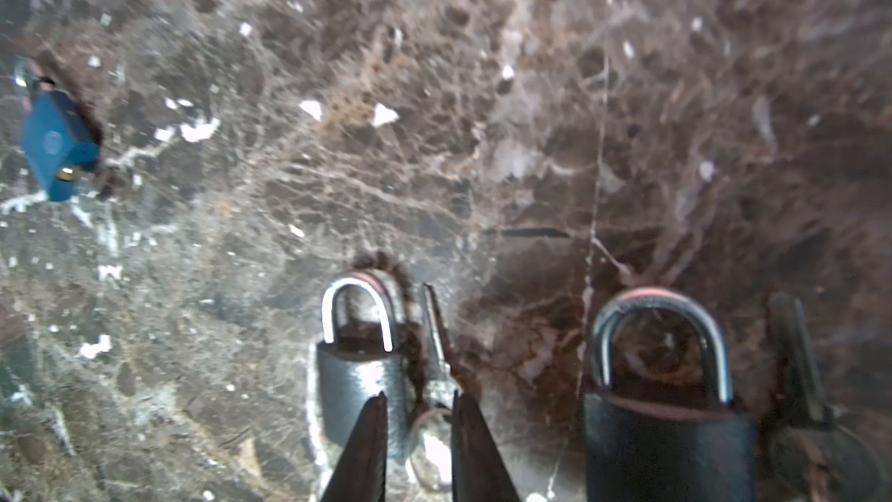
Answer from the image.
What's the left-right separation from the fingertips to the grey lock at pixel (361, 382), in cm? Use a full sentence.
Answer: Lining my fingers up with the grey lock at pixel (361, 382) takes a sideways move of 1.5 cm left.
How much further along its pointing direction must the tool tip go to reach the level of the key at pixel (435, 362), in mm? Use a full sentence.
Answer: Counting only the direction the gripper points, the key at pixel (435, 362) is ahead of the jaw tips by 21 mm.
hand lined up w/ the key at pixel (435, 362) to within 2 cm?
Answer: yes
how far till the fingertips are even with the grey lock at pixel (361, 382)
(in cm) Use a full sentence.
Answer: Along where the gripper points, the separation between its tips and the grey lock at pixel (361, 382) is 1.6 cm.
